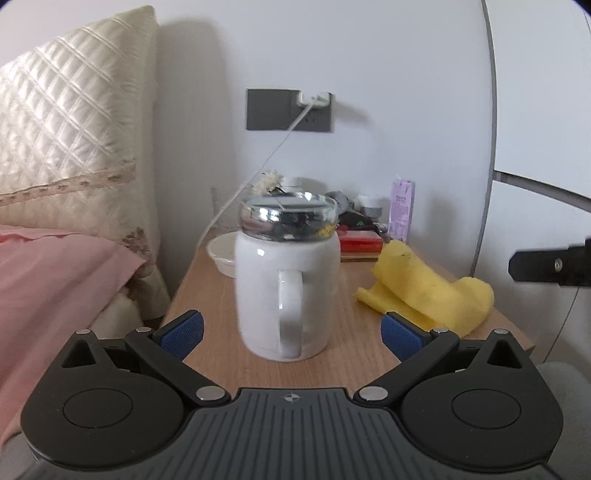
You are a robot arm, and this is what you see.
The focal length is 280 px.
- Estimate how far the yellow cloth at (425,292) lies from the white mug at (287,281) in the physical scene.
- roughly 17.9 centimeters
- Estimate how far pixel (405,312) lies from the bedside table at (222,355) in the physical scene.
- roughly 19.5 centimeters
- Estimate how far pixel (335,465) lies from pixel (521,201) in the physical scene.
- roughly 72.7 centimeters
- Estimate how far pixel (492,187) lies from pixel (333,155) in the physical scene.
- roughly 45.4 centimeters
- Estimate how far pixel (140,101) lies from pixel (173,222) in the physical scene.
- roughly 26.8 centimeters
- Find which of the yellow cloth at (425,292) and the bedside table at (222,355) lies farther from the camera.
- the yellow cloth
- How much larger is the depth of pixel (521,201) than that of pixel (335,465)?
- roughly 45.3 centimeters
